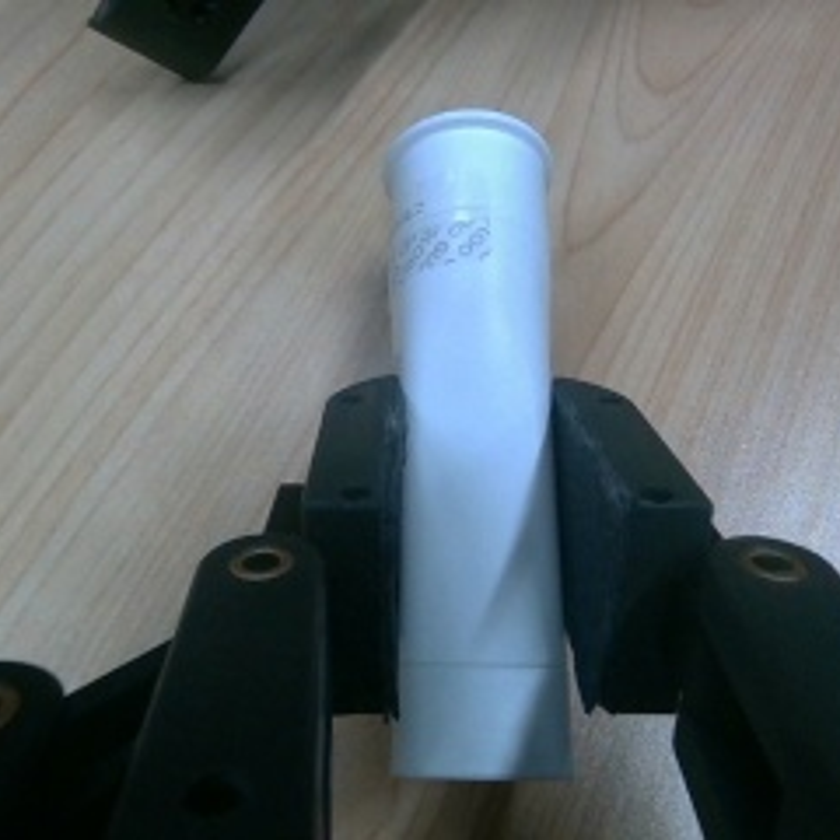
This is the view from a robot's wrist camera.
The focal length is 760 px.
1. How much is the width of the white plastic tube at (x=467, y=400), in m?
Around 0.018 m across.
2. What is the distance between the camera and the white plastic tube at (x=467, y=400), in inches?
Roughly 3.7 in.
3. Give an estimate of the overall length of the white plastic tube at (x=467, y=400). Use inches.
3.3 in, roughly.
